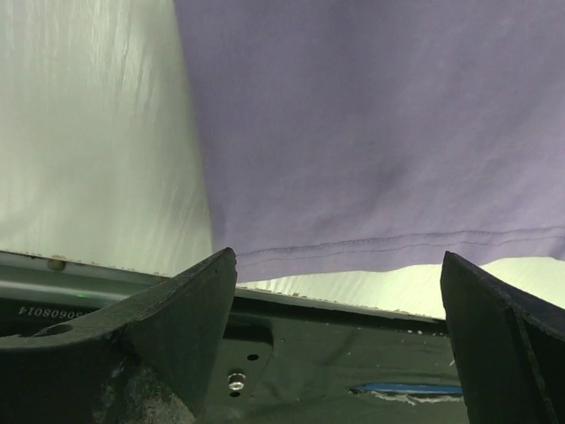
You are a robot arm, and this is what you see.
How much distance separates the camera from the lavender t-shirt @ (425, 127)? [millimetres] Roughly is fine.
150
Left or right: which way must the jaws travel to line up with the lavender t-shirt?
right
